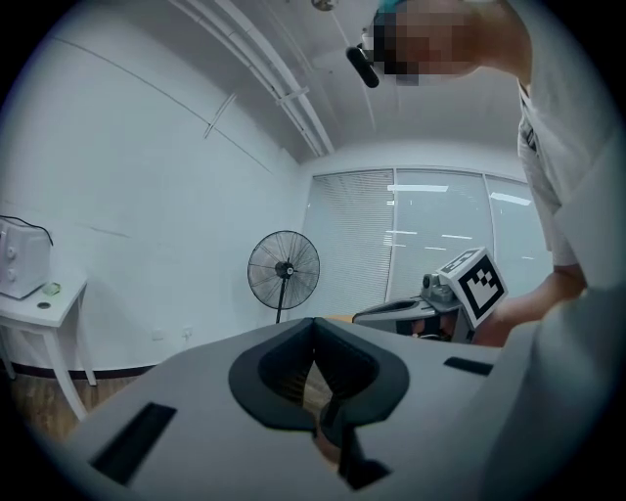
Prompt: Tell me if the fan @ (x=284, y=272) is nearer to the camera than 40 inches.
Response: no

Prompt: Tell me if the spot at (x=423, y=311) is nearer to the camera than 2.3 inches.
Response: no

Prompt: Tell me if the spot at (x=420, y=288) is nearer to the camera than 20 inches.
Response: no

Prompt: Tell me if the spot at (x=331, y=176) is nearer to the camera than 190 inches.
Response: yes

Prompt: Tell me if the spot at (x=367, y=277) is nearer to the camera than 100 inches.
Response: yes

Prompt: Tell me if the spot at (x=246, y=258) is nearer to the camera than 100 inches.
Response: yes

